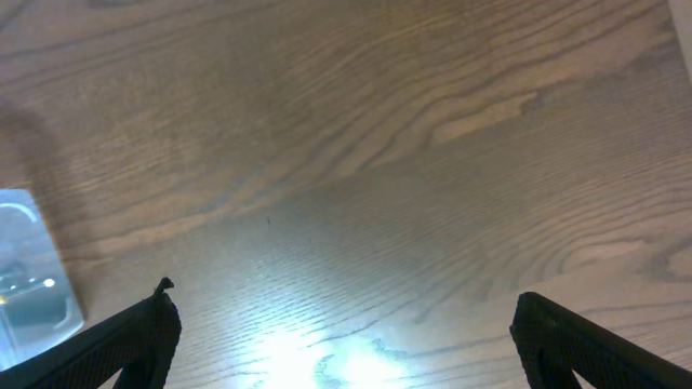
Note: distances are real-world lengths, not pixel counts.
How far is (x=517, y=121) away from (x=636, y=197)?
15.4 centimetres

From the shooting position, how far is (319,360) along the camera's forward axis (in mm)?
392

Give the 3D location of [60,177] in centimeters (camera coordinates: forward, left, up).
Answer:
(37.5, 30.5, 1.7)

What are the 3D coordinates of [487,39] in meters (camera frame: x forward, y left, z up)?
(0.361, -0.149, 0.159)

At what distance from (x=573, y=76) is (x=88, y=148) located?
51.9 centimetres

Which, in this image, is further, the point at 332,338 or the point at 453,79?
the point at 332,338

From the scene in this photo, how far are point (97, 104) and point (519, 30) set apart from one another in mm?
448

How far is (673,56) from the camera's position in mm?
361

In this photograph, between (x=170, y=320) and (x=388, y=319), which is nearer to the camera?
(x=170, y=320)

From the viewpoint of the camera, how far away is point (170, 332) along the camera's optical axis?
9.3cm

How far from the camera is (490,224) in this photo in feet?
1.238

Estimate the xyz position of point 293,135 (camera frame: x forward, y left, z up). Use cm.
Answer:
(37.0, 5.2, 6.1)

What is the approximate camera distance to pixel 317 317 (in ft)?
1.272

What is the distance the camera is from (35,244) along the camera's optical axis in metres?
0.381

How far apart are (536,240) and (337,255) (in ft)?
0.710

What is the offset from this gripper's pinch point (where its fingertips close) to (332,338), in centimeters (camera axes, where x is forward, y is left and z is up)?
(29.5, 1.1, -12.7)

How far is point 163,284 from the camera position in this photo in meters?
0.380

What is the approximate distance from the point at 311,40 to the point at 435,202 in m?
0.213

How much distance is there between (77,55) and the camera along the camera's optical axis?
14.31 inches

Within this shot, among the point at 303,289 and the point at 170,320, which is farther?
the point at 303,289

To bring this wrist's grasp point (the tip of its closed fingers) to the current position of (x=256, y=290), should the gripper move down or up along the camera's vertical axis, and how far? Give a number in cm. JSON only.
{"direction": "down", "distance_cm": 7.2}

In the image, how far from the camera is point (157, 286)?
0.386 m

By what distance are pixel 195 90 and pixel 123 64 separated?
7.9 centimetres

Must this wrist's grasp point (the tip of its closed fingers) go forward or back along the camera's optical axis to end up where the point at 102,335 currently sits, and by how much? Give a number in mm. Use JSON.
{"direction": "back", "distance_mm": 26}

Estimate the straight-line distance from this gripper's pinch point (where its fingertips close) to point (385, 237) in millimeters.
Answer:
289
